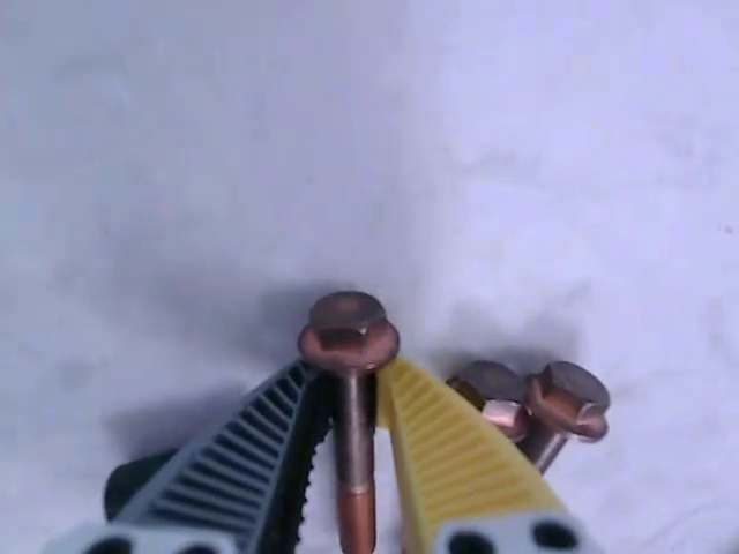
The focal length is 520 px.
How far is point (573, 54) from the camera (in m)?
0.099
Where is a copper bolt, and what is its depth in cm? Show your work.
Position in the image: (568, 403)
Endpoints: (531, 427), (603, 385)
Size in the image = √((603 − 531)² + (427 − 385)²) = 83 px
Real size ≈ 1.9 cm
Distance from the camera = focal length × real size ÷ size in the image = 520 × 1.9 ÷ 83 = 11.9 cm
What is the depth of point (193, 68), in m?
0.096
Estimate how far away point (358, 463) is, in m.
0.120
